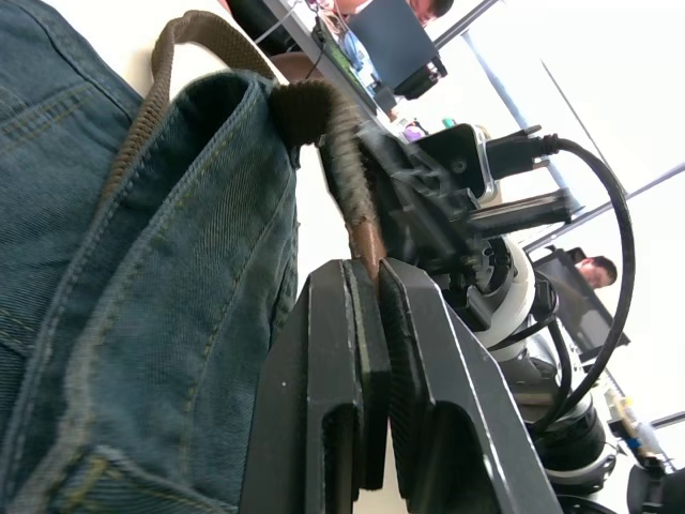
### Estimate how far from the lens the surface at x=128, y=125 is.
268 millimeters.

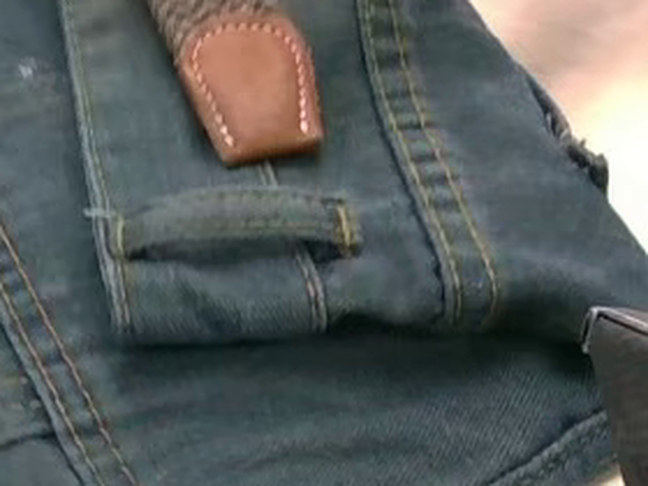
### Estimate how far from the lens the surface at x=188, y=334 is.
190 millimeters.

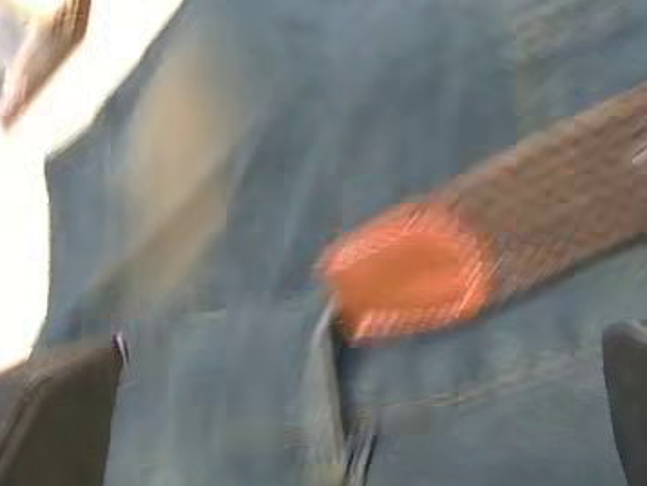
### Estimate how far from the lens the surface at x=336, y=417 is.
228 millimeters.

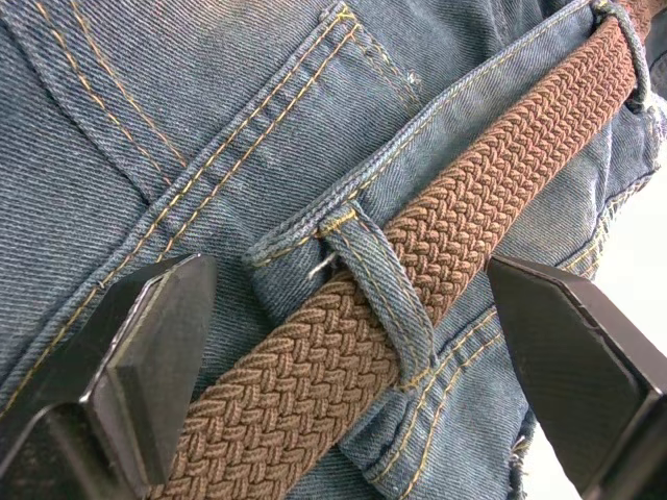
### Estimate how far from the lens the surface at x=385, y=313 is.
88 millimeters.

